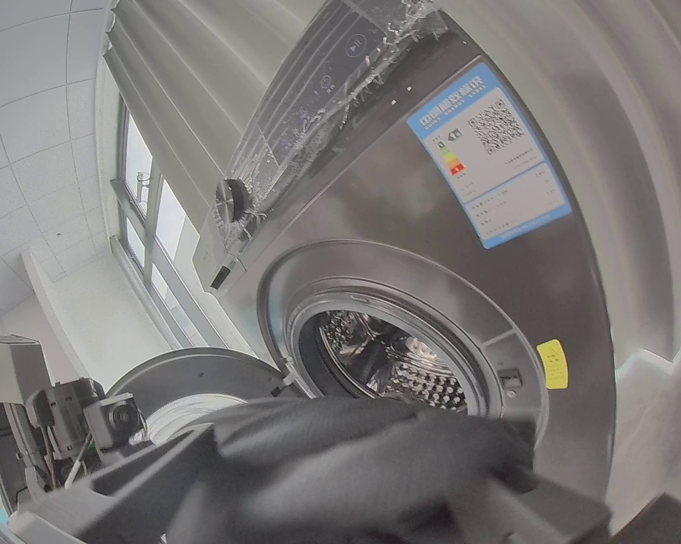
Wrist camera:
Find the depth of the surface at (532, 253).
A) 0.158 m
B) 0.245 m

A

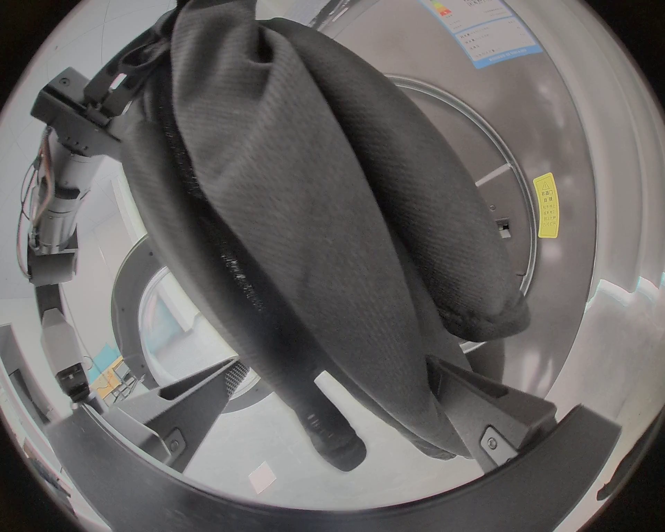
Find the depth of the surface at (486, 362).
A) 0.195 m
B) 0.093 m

A

